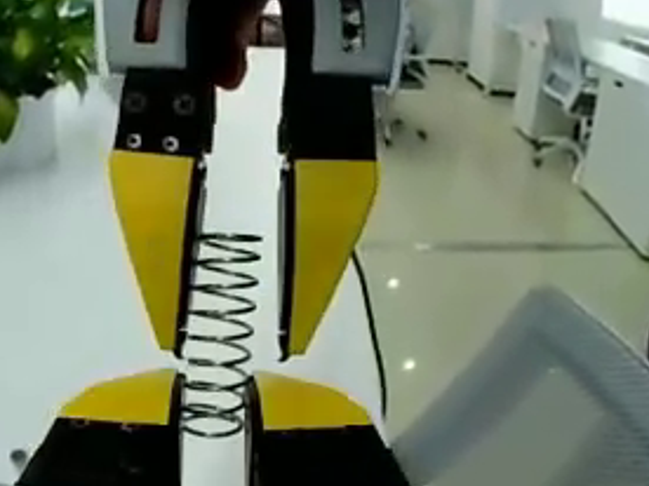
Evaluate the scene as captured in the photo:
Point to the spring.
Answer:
[224, 297]

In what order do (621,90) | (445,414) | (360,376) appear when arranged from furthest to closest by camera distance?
(621,90)
(360,376)
(445,414)

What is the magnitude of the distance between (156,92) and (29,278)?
451 millimetres

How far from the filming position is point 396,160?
2.93m

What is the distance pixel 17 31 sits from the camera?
0.54m

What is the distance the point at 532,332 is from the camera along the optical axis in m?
0.28

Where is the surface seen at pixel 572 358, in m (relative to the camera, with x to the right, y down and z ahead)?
(0.145, 0.071, 0.259)

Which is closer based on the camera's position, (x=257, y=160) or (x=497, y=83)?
(x=257, y=160)

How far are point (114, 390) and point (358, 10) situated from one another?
0.360ft

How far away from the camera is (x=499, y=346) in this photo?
0.30 m

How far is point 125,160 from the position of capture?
107mm

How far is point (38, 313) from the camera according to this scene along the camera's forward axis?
42.1cm

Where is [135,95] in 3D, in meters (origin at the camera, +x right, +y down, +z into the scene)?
(-0.045, -0.035, 0.109)

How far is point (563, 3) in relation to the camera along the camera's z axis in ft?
13.15

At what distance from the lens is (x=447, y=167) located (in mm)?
2919

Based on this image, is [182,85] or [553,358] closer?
[182,85]

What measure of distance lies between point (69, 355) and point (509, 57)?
4700 mm

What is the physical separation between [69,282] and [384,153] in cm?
270.5
